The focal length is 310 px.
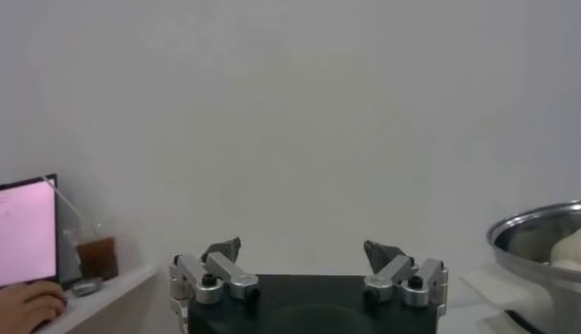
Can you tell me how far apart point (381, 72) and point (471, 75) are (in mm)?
174

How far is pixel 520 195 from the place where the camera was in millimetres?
615

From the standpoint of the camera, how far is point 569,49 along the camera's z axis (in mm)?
593

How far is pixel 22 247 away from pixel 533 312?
89.1cm

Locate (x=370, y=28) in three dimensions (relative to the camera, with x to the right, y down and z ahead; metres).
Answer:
(0.162, -0.280, 0.631)

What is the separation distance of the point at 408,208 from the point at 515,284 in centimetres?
35.6

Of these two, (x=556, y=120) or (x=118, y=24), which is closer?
(x=556, y=120)

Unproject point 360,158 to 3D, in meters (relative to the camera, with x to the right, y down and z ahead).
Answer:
(0.145, -0.018, 0.645)

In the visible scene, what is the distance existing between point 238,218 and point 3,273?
51.0cm

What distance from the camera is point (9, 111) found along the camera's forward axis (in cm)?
72.0

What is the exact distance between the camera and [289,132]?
65.7 centimetres

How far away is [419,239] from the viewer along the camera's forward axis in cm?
64.1

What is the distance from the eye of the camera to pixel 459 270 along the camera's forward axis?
0.637 m

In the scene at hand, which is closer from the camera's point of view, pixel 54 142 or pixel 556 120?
pixel 556 120

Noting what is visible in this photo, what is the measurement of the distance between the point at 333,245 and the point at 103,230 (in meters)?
0.482

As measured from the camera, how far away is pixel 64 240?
2.266 feet

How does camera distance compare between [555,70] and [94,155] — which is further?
[94,155]

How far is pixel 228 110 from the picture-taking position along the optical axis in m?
0.668

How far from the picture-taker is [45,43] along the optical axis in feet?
2.308

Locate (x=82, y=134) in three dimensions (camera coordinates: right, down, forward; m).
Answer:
(-0.472, -0.073, 0.705)

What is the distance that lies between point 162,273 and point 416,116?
646 mm
